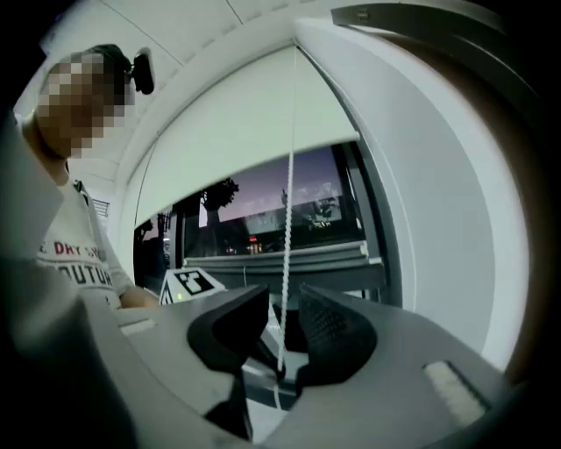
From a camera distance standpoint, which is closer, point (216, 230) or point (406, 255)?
point (406, 255)

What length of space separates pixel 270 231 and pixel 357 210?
286 millimetres

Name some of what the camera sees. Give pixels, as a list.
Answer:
- roller blind (245, 131)

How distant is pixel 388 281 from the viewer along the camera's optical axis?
269 mm

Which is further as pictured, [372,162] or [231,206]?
[231,206]

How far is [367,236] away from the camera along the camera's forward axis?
0.313 m

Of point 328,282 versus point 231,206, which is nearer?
point 328,282

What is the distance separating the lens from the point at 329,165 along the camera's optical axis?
1.390ft

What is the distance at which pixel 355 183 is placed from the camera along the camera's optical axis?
0.344 metres

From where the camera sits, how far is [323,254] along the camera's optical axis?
0.356 m

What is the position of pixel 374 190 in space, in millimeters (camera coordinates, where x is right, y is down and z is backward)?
(234, -82, -300)

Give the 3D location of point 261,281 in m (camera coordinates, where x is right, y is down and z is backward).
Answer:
(-0.075, 0.195, -0.413)

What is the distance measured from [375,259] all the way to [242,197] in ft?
1.684

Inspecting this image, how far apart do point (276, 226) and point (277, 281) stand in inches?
7.08

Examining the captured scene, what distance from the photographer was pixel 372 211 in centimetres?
32.2

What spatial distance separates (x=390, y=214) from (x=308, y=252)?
0.242 m

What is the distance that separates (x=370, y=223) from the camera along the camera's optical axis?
31.6cm

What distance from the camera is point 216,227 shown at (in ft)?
1.790
